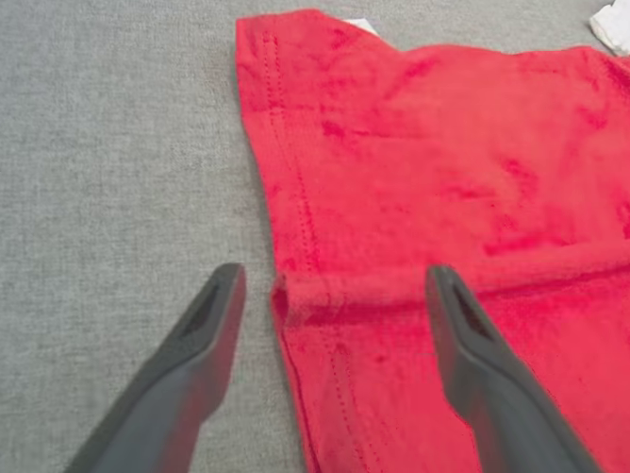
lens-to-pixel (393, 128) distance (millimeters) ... 200
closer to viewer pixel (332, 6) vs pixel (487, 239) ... pixel (487, 239)
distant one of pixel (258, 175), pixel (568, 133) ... pixel (568, 133)
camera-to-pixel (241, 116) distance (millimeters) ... 183
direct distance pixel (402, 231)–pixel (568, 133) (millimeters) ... 112
